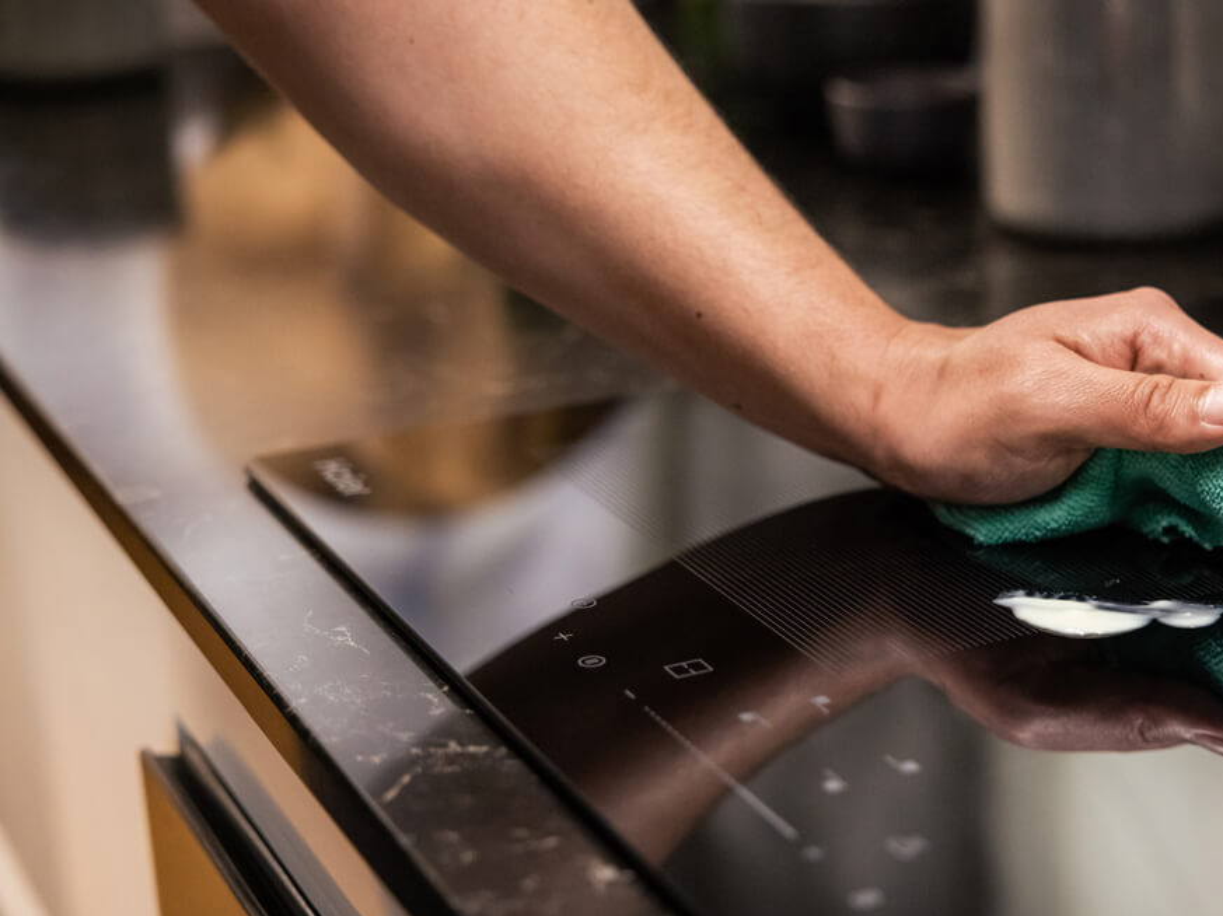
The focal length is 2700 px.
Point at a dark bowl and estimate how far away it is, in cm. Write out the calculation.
Pixel: (905, 116)
Edge pixels: (827, 111), (974, 119)
Size in the image = √((974 − 827)² + (119 − 111)²) = 147 px
Actual size ≈ 8.5 cm
Depth = focal length × actual size ÷ size in the image = 2700 × 8.5 ÷ 147 = 156.1 cm
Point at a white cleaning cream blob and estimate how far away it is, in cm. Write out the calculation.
Pixel: (1103, 614)
Edge pixels: (992, 601), (1219, 618)
Size in the image = √((1219 − 992)² + (618 − 601)²) = 228 px
Actual size ≈ 7.7 cm
Depth = focal length × actual size ÷ size in the image = 2700 × 7.7 ÷ 228 = 91.2 cm
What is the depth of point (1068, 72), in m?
1.363
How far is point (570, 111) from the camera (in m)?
1.022
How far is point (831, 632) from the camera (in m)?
0.907
